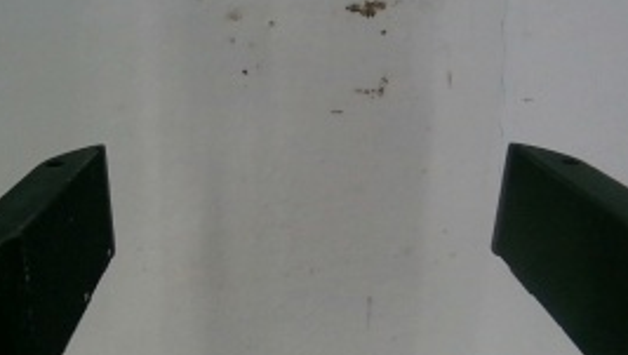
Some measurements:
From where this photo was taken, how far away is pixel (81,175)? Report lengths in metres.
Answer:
0.083m from the camera.
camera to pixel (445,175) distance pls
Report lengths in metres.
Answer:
Its depth is about 0.231m.
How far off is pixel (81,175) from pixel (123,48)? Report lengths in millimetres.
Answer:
It comes to 117mm.
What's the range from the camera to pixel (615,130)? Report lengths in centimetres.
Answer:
24.9cm.
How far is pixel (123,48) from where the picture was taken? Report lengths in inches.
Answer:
It's 7.3in away.
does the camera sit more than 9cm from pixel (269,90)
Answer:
Yes
